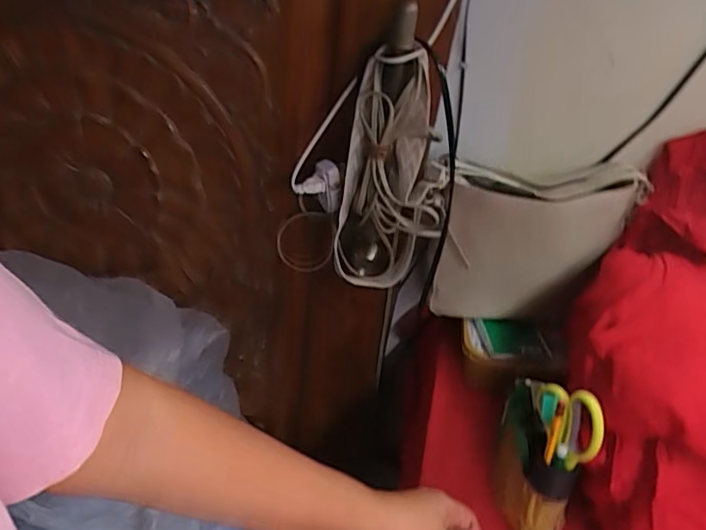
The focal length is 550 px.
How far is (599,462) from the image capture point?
1.881 feet

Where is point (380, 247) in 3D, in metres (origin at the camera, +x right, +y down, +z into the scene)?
(0.039, -0.026, 0.811)

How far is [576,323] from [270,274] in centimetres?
46.8

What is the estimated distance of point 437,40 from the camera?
0.67 metres

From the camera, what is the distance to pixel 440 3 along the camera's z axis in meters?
0.68

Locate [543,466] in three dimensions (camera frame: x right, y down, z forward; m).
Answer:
(0.191, 0.204, 0.576)

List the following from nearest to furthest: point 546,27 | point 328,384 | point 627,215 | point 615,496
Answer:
point 615,496, point 546,27, point 627,215, point 328,384

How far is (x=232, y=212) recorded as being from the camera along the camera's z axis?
0.85 metres

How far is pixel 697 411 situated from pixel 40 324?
56.0cm

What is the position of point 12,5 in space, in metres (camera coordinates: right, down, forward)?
(-0.431, -0.328, 0.671)

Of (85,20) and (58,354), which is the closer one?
(58,354)

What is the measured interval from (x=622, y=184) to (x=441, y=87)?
0.26m

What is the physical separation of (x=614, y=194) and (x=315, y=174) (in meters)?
0.39

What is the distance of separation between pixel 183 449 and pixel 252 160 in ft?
1.68

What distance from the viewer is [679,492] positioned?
530mm

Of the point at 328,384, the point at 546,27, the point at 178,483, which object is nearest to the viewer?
the point at 178,483

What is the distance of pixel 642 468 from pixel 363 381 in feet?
1.72

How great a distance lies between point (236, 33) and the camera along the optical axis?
2.305ft

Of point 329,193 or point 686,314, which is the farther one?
point 329,193

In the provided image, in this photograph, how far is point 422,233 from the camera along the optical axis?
69.8 centimetres

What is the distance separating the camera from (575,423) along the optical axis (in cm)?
56.3

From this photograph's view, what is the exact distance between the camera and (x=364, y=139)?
698 millimetres

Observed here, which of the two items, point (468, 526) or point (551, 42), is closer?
point (468, 526)
